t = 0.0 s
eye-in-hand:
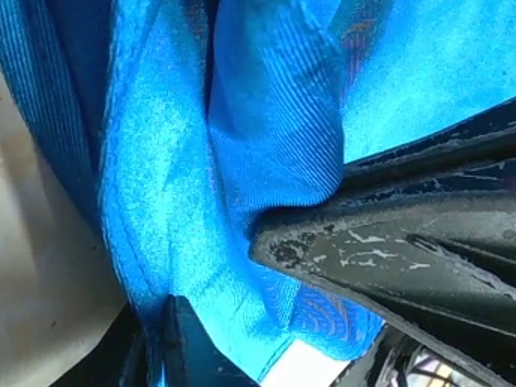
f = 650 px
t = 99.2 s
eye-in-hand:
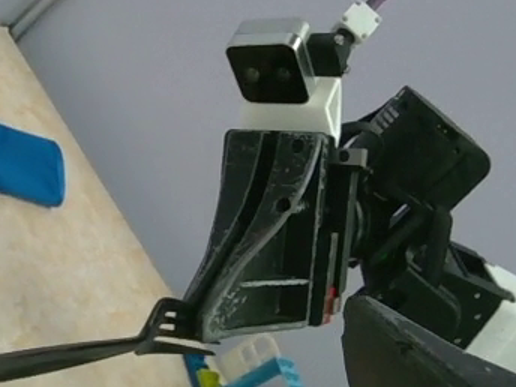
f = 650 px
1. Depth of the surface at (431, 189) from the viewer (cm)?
Estimated at 41 centimetres.
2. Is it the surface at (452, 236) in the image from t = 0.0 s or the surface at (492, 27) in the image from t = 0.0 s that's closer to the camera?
The closer one is the surface at (452, 236) in the image from t = 0.0 s.
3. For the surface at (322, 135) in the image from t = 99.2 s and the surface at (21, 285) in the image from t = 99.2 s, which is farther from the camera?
The surface at (21, 285) in the image from t = 99.2 s is further away.
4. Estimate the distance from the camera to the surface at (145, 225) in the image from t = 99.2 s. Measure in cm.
The camera is 92 centimetres from the surface at (145, 225) in the image from t = 99.2 s.
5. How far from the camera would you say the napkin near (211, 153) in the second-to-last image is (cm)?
I'd say 14 centimetres.
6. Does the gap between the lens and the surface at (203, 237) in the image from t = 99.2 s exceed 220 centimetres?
No
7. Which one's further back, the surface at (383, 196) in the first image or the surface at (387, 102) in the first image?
Probably the surface at (387, 102) in the first image.
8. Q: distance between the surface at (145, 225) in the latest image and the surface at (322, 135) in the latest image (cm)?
Approximately 62 centimetres.
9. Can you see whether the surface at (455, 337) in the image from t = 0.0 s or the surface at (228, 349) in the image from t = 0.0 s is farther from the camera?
The surface at (455, 337) in the image from t = 0.0 s.
